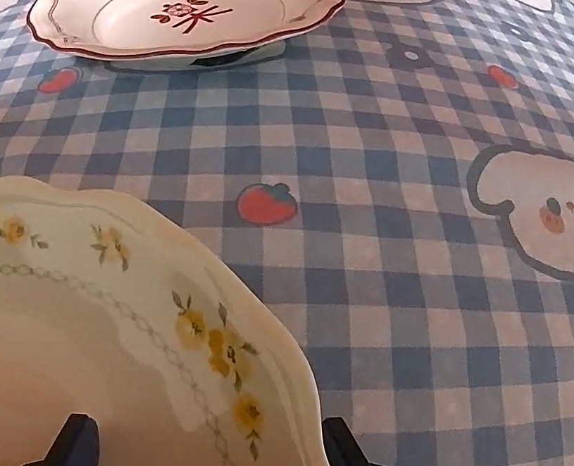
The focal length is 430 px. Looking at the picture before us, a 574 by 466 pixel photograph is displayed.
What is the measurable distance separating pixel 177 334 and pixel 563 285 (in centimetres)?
16.4

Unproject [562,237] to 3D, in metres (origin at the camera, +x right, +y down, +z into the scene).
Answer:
(0.134, -0.005, 0.180)

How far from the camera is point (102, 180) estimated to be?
16.8 centimetres

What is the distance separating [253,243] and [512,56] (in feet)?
0.826

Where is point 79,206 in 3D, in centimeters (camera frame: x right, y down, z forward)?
(-6.1, -1.0, 12.0)

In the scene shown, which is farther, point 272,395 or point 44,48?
point 44,48

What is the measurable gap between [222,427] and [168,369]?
0.023 meters

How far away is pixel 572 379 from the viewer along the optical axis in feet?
0.467

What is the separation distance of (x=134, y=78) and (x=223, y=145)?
7.2cm

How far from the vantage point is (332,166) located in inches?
7.16

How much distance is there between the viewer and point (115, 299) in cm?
11.8

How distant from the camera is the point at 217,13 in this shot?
23.7 centimetres

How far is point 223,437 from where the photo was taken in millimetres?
100

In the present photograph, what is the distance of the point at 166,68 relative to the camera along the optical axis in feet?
0.693

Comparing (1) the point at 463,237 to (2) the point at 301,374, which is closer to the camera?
(2) the point at 301,374

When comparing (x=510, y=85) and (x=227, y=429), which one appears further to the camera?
(x=510, y=85)

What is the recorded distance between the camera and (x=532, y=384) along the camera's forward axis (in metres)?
0.139

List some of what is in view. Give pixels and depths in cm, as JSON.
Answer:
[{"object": "table", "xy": [453, 169], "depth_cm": 19.1}]
